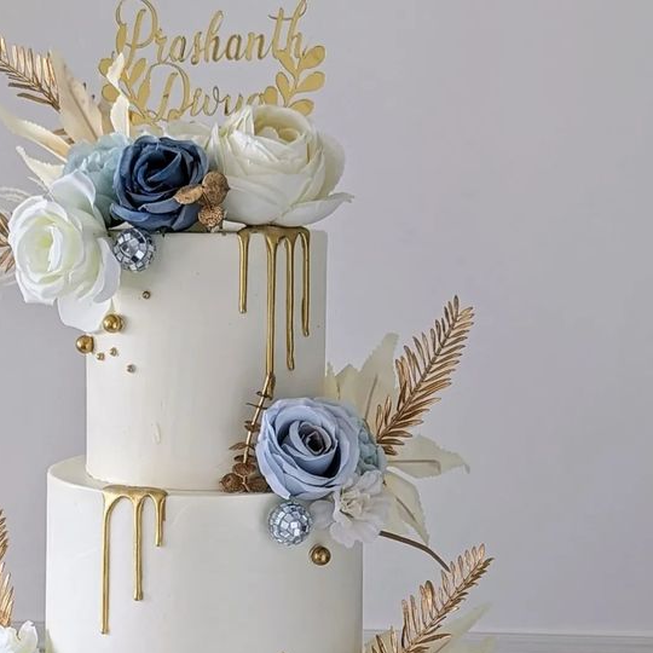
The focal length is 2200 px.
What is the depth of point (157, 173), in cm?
134.4
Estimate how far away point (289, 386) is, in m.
1.404
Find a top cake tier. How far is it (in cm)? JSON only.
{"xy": [202, 353], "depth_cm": 137.8}
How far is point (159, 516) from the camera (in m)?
1.381
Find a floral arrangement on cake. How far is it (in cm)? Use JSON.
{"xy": [121, 186], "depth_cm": 135.5}
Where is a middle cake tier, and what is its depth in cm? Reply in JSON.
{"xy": [191, 617], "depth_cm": 138.6}
